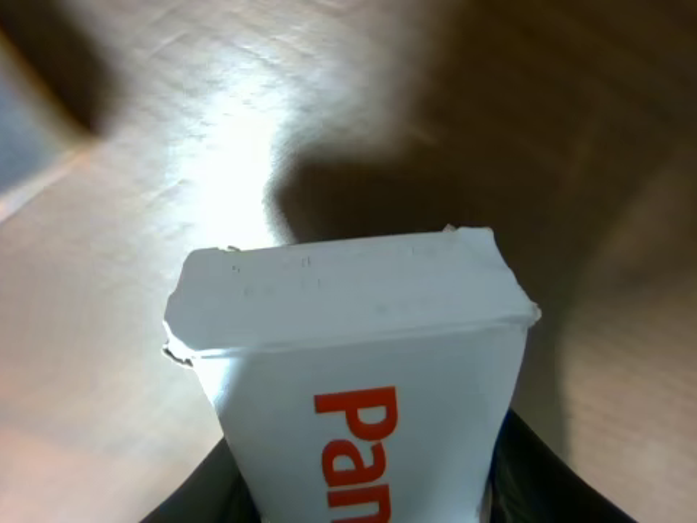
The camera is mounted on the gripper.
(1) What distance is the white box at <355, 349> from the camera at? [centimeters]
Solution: Around 5.7 centimeters.
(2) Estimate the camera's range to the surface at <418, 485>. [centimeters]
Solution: 7.0 centimeters.
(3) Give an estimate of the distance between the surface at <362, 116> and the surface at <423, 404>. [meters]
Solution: My estimate is 0.048 meters.
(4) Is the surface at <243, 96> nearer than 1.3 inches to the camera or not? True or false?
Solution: False
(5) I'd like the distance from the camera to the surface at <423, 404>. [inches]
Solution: Its depth is about 2.4 inches.
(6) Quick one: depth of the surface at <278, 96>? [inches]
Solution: Depth: 3.2 inches.
